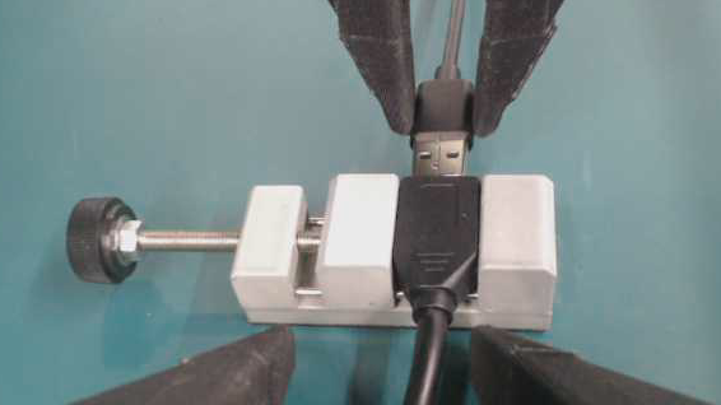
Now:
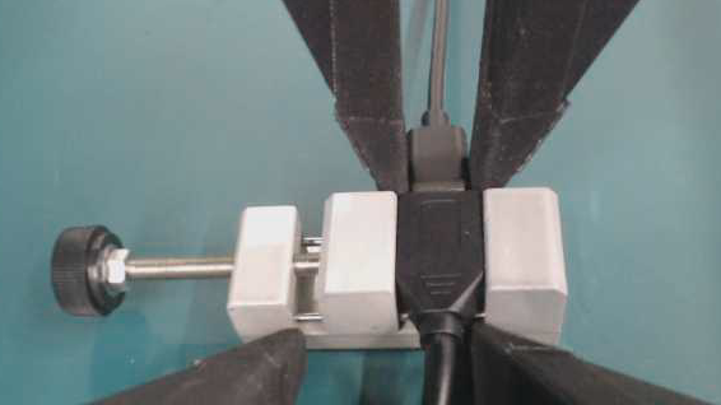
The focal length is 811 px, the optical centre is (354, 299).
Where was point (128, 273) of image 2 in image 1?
[139, 243]
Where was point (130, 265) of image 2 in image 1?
[142, 236]
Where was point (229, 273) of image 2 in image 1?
[235, 246]
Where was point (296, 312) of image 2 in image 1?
[296, 285]
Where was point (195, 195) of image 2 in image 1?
[206, 174]
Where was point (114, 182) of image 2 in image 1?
[129, 160]
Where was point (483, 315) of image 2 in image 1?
[476, 295]
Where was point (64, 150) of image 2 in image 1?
[82, 128]
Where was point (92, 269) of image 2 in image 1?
[105, 238]
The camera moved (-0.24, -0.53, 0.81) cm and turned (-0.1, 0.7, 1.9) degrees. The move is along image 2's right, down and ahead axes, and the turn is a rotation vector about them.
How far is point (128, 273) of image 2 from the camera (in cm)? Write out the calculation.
Same point in image 1: (139, 243)
Lens distortion: small
Without the rotation = (139, 243) rotated by (0.1, -0.7, -1.9) degrees = (127, 249)
Parallax in y = 249 - 273 = -24 px
Pixels from centre = 249 - 299 = -50 px
Depth = (focal length · move down - pixels from centre · move ahead) / parallax = (811 · (-0.53) - (-50) · 0.81) / (-24) = (-429.83 - (-40.5)) / (-24) = -389.33 / (-24) = 16.2 cm
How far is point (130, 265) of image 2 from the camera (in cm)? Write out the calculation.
Same point in image 1: (142, 236)
Lens distortion: small
Without the rotation = (142, 236) rotated by (0.1, -0.7, -1.9) degrees = (129, 242)
Parallax in y = 242 - 265 = -23 px
Pixels from centre = 242 - 299 = -57 px
Depth = (focal length · move down - pixels from centre · move ahead) / parallax = (811 · (-0.53) - (-57) · 0.81) / (-23) = (-429.83 - (-46.17)) / (-23) = -383.66 / (-23) = 16.7 cm
